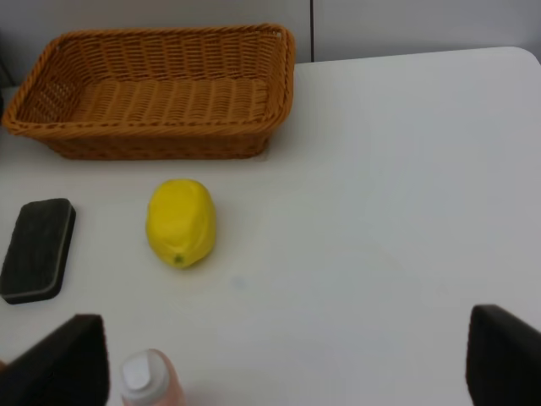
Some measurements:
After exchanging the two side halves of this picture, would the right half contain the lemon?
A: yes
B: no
A: yes
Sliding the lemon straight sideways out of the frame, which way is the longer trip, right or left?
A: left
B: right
B: right
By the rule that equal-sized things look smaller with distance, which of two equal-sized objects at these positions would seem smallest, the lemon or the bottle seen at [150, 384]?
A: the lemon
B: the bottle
A: the lemon
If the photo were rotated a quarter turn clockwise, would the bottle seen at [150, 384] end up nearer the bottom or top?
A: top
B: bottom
A: top
